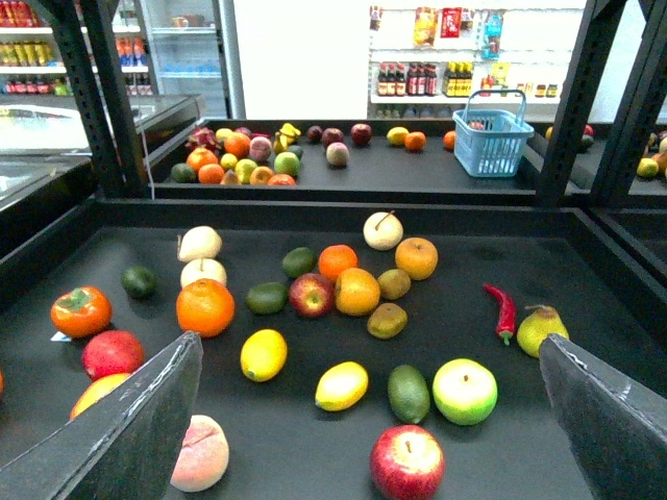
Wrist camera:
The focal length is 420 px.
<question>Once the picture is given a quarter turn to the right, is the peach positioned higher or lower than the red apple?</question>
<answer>higher</answer>
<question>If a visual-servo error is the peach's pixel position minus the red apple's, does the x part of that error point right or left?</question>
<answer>left</answer>
